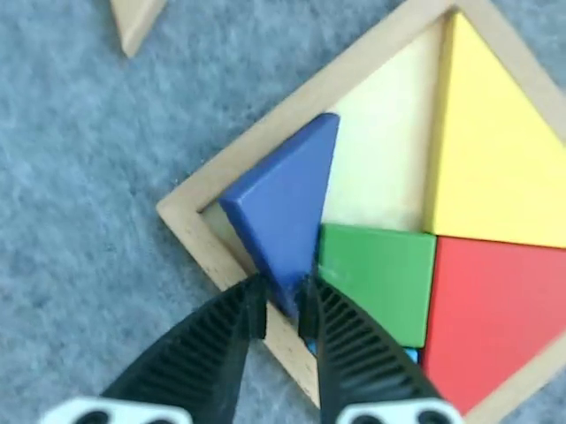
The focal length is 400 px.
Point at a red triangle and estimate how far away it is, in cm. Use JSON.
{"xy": [495, 318], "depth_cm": 12.8}
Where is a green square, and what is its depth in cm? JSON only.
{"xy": [376, 269], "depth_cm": 12.6}
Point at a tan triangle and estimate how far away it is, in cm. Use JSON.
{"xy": [135, 23], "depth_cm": 12.4}
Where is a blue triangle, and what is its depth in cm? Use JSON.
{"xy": [283, 204], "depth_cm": 11.7}
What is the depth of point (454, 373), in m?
0.13
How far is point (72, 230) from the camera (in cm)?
13.2
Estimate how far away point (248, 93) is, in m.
0.13
